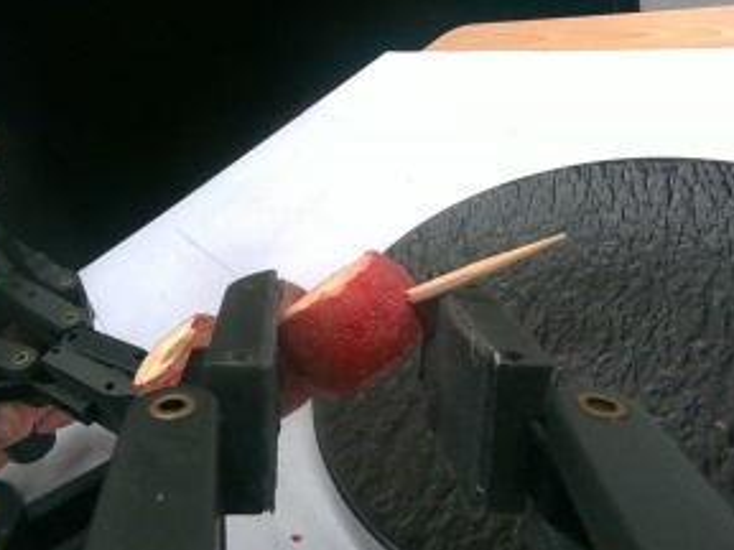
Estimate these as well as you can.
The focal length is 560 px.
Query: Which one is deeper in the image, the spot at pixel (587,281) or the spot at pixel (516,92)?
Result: the spot at pixel (516,92)
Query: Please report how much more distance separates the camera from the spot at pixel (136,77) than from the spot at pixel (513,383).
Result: 60.0 cm
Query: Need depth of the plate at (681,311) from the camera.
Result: 21.5 cm
